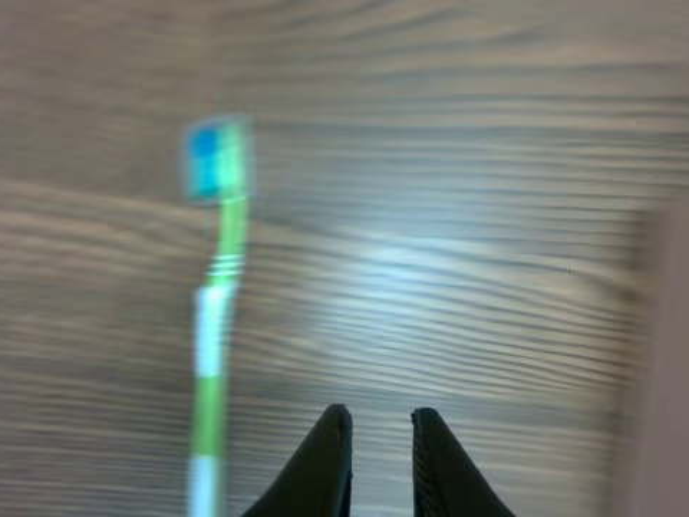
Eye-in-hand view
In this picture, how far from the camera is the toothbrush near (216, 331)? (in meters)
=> 0.206
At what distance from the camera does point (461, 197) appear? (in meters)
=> 0.221
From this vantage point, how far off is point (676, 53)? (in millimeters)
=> 240
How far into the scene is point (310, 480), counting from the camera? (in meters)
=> 0.064
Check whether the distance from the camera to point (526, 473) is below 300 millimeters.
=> yes
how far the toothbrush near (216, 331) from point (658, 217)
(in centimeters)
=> 22.6
